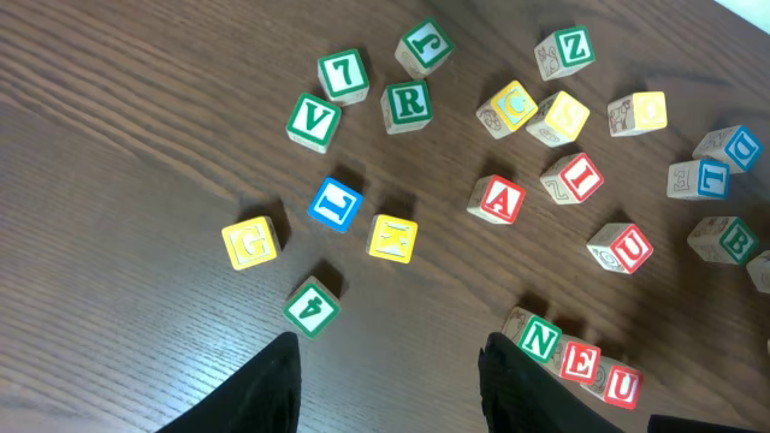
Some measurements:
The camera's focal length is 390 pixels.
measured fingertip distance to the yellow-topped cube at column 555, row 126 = 10.4 in
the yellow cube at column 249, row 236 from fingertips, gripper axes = left by 3.7 in / down by 2.2 in / forward by 6.3 in
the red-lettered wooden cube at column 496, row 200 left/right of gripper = right
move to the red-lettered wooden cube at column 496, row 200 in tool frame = right by 3.2 in / down by 1.8 in / forward by 7.8 in
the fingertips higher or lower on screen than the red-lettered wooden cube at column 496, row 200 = lower
